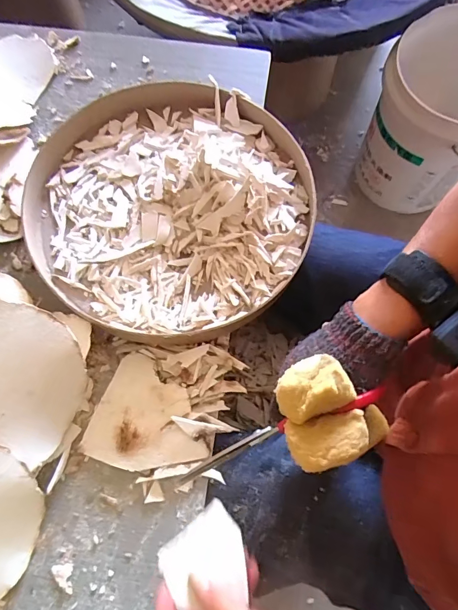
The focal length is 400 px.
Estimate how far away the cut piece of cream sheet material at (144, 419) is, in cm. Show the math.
Endpoints: (79, 449), (208, 449)
Physical size ≈ 12.7 cm
Size in the image = 208 - 79 = 129 px
Depth = focal length × physical size / size in the image = 400 × 12.7 / 129 = 39.4 cm
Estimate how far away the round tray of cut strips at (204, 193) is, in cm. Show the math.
Endpoints: (22, 213), (317, 213)
Physical size ≈ 32.1 cm
Size in the image = 317 - 22 = 295 px
Depth = focal length × physical size / size in the image = 400 × 32.1 / 295 = 43.5 cm
